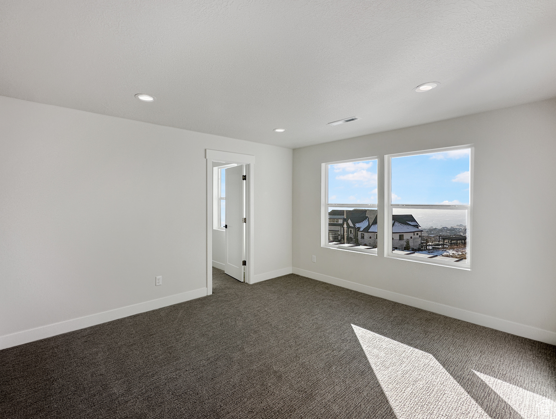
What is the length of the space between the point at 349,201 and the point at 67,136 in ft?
12.7

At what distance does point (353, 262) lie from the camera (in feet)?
14.2

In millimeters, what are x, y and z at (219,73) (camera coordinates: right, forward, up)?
(-467, 2152, 1080)

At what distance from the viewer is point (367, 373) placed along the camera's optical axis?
87.7 inches

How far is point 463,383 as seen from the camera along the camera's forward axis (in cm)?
210

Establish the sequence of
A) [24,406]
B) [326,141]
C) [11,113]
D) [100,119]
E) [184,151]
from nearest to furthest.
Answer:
[24,406] → [11,113] → [100,119] → [184,151] → [326,141]

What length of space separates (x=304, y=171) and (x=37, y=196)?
3.78m

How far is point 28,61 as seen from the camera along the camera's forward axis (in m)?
1.95

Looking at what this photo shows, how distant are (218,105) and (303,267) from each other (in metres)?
3.35

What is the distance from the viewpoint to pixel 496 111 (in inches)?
116

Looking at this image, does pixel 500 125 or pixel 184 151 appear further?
pixel 184 151

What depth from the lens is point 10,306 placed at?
2631 mm

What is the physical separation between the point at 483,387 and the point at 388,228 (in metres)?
2.18

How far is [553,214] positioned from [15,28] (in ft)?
14.8

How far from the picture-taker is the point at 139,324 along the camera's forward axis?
3096mm

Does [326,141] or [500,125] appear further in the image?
[326,141]

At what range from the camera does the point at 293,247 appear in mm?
5293

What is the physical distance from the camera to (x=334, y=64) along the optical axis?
2.00m

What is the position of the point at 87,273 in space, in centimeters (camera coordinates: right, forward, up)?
(-215, 305, -72)

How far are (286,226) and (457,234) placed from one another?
2.78 m

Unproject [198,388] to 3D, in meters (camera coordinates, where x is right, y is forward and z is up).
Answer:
(-0.60, 2.05, -1.35)

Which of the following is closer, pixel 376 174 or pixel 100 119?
pixel 100 119

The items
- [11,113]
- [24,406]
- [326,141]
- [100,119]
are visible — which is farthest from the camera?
[326,141]
